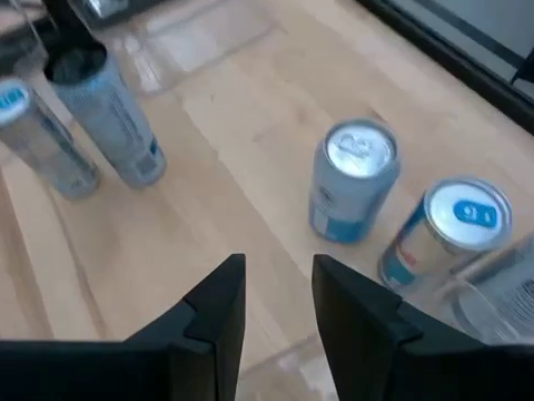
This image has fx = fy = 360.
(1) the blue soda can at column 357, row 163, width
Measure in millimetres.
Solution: 62
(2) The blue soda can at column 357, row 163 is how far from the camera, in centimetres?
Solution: 25.9
